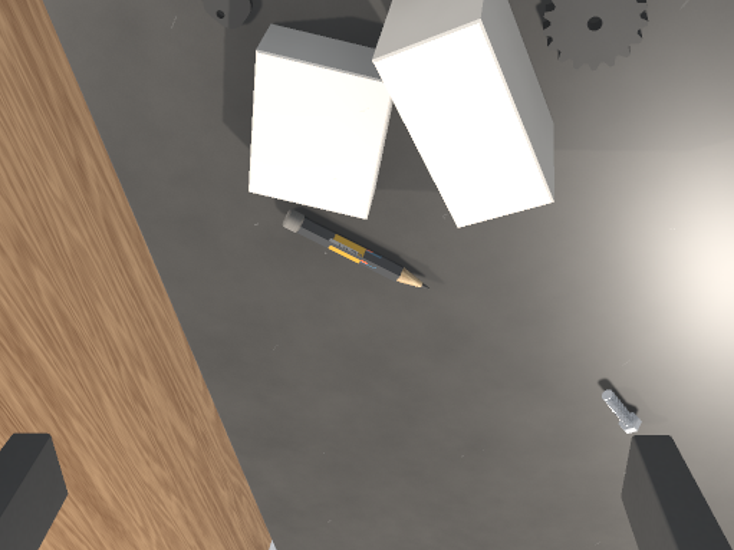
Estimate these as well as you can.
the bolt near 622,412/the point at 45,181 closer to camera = bolt near 622,412
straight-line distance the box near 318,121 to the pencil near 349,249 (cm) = 9.5
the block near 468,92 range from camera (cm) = 29.2
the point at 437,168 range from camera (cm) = 31.9
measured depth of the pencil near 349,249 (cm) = 43.1
